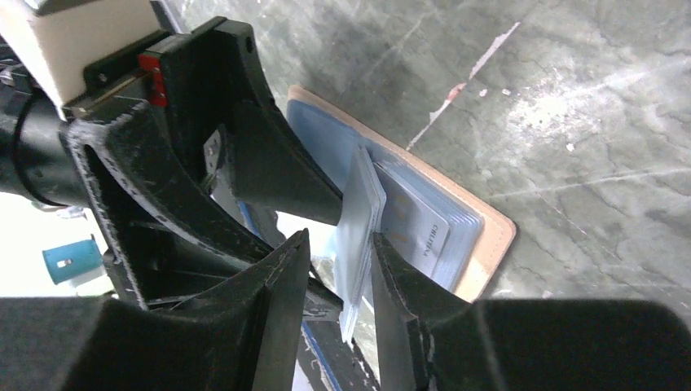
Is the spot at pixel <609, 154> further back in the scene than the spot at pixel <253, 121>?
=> no
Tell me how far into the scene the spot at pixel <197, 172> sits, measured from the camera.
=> I'd estimate 17.3 centimeters.
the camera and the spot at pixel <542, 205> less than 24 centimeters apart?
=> yes
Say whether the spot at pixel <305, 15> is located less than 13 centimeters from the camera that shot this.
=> no
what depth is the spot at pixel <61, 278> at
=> Roughly 222.3 centimeters from the viewpoint.
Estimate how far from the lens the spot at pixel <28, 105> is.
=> Close to 13.6 centimeters.
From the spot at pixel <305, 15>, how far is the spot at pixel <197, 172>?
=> Looks like 10.7 centimeters.
